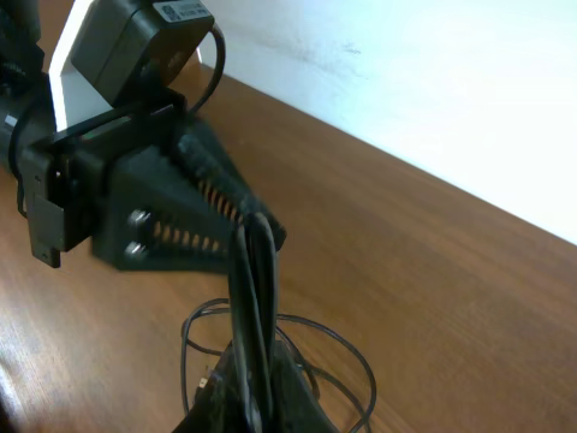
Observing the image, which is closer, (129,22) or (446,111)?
(129,22)

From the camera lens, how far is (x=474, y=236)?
62.4cm

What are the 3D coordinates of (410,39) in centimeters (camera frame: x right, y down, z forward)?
(18.8, -27.5, 61.4)

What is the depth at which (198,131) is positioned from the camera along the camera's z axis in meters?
0.199

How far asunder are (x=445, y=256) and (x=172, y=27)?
0.551m

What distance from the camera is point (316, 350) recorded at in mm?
507

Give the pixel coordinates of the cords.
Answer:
[254, 289]

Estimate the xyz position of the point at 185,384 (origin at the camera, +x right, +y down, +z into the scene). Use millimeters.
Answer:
(-129, 211, 481)

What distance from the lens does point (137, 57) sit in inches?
5.60

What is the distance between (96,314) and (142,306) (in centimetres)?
6.8

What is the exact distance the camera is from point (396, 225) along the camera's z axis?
646 millimetres

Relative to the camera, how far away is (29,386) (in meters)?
0.482

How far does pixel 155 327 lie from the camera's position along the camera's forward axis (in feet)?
1.752

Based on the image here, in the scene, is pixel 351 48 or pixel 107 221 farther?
pixel 351 48

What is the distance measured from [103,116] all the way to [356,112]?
655 millimetres

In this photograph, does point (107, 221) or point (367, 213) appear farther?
point (367, 213)

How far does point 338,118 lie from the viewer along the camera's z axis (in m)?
0.818

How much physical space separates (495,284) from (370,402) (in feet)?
0.824
